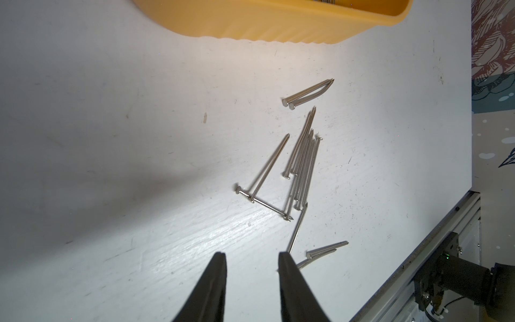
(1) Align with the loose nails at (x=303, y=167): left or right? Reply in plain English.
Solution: To grasp the loose nails at (x=303, y=167), the jaws have to slide right.
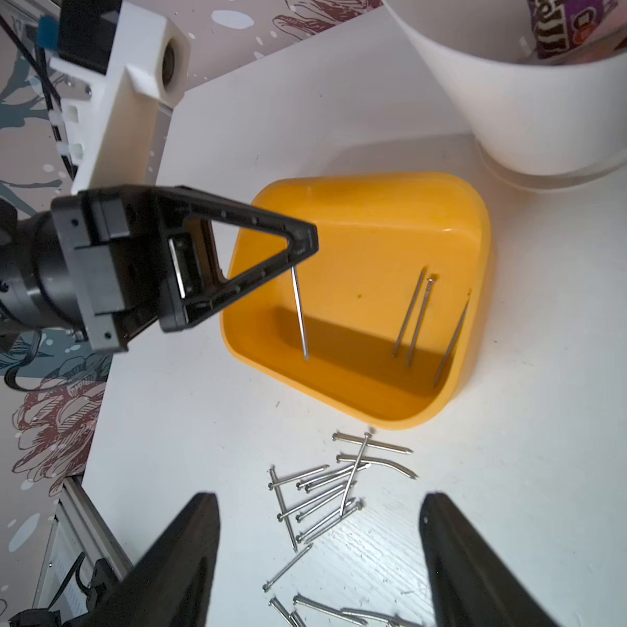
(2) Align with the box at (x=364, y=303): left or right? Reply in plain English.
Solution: To grasp the box at (x=364, y=303), the jaws have to slide right.
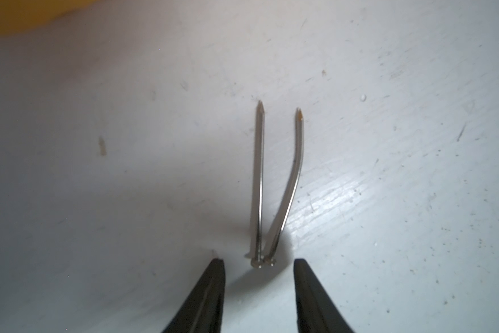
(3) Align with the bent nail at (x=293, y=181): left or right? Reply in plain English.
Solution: To grasp the bent nail at (x=293, y=181), the jaws have to slide right.
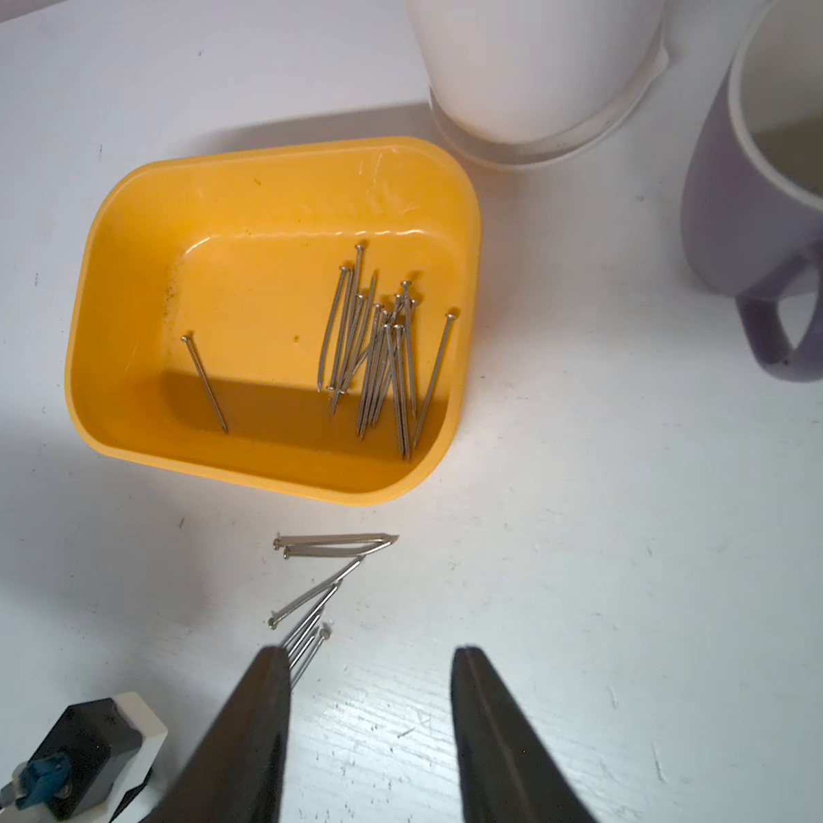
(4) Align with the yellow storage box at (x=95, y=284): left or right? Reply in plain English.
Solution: To grasp the yellow storage box at (x=95, y=284), the jaws have to slide left.
